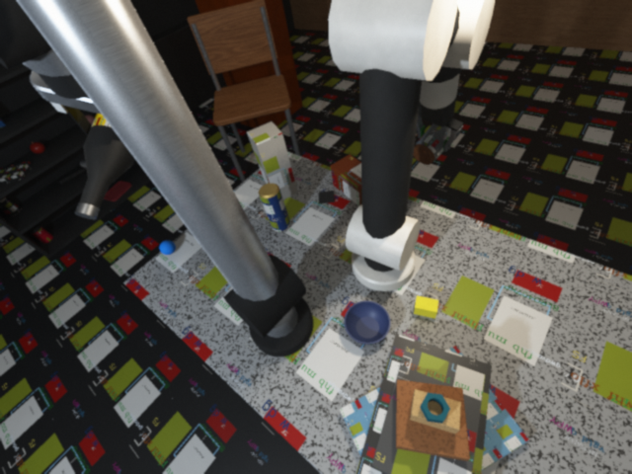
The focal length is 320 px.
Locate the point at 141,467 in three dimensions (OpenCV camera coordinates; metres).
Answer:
(-0.626, 0.829, 1.142)

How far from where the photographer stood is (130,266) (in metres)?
1.777

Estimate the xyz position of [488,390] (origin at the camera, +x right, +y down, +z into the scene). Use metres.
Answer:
(0.277, 0.247, 0.512)

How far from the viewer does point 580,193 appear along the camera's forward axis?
1609 millimetres

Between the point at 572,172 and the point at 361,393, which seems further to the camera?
the point at 572,172

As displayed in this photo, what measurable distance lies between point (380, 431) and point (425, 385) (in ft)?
0.336

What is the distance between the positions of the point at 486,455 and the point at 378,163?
474mm

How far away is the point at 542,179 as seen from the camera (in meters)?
1.706

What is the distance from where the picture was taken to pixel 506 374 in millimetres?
561

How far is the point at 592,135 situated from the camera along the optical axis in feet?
6.096

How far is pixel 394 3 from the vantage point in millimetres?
333

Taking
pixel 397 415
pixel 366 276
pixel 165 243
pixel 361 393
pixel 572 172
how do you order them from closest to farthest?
pixel 397 415 < pixel 361 393 < pixel 366 276 < pixel 165 243 < pixel 572 172

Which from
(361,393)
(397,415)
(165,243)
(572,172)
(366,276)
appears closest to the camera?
(397,415)

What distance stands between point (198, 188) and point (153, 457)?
1.252 m

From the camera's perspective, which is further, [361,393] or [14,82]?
[14,82]

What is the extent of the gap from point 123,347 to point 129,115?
4.908ft

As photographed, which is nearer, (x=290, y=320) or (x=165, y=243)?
(x=290, y=320)

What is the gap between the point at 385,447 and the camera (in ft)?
1.523

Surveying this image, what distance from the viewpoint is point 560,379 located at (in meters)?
0.544

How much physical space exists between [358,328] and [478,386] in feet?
0.763

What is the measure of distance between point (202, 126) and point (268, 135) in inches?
84.14

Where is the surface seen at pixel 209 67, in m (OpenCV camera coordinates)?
(-0.622, -0.993, 1.863)

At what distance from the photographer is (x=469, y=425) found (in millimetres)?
466
